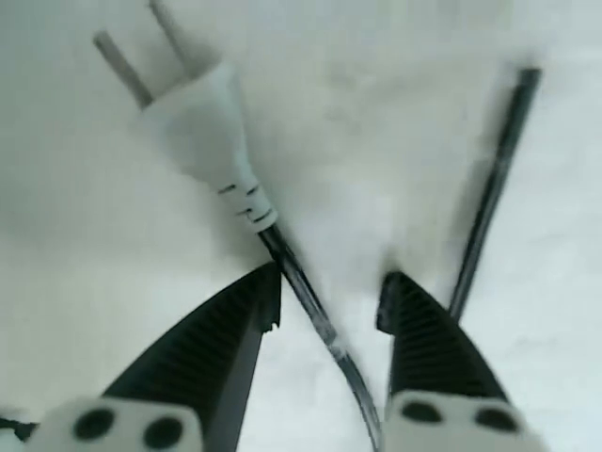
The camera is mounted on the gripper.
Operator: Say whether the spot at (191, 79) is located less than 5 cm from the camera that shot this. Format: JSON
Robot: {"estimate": false}
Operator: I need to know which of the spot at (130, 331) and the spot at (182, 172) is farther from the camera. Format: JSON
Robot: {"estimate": "spot at (130, 331)"}
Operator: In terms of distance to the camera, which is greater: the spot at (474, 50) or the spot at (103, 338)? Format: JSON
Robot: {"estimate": "spot at (103, 338)"}
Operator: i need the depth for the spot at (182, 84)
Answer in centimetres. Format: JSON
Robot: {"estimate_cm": 11.0}
